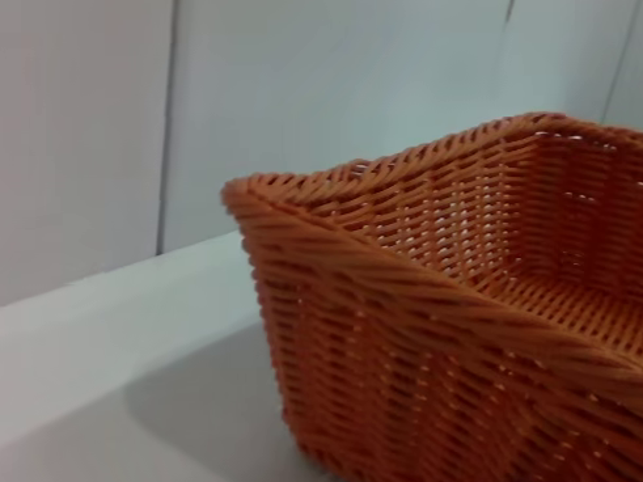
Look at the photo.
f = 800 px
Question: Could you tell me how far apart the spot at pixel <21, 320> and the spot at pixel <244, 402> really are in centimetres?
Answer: 13.8

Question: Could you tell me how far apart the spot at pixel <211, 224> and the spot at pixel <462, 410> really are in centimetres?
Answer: 32.4

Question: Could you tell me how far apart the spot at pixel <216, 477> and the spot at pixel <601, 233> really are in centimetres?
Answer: 33.2

